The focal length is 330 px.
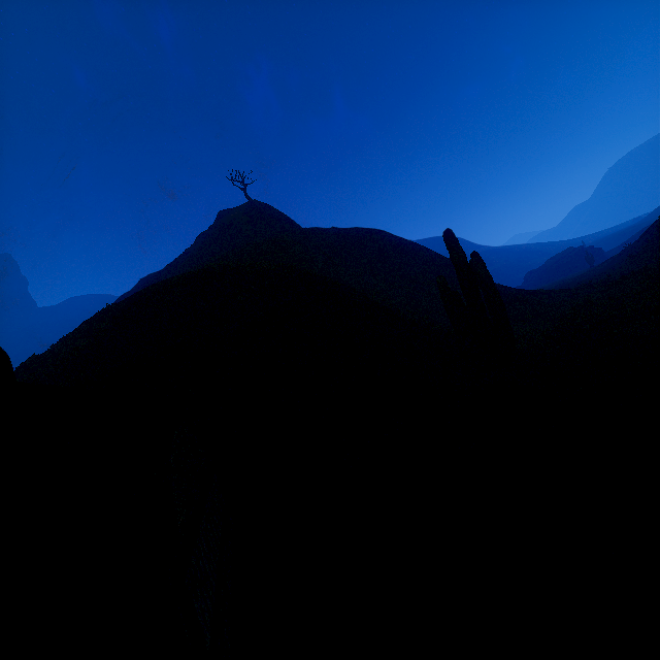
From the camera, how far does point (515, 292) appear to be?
2411 centimetres

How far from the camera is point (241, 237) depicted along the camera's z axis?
99.5 ft

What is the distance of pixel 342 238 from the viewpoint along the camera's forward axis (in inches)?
1094

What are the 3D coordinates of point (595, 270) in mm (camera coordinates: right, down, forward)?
(31006, -6924, 38531)

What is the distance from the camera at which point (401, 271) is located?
87.4ft

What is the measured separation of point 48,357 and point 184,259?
2362 centimetres

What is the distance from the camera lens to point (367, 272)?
26266 millimetres

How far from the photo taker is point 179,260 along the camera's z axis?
35500mm

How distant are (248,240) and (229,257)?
31.8 feet

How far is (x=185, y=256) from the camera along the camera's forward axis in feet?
119

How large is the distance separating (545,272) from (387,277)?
196 ft

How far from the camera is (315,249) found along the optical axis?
76.2 ft

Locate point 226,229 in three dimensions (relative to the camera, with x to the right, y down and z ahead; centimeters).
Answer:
(-1071, -1039, 3409)

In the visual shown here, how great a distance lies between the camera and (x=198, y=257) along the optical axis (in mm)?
32000

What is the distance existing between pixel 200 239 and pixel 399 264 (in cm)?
2382

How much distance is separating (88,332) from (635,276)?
25.0m

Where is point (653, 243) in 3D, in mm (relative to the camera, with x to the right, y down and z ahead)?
(25349, -6752, 25875)
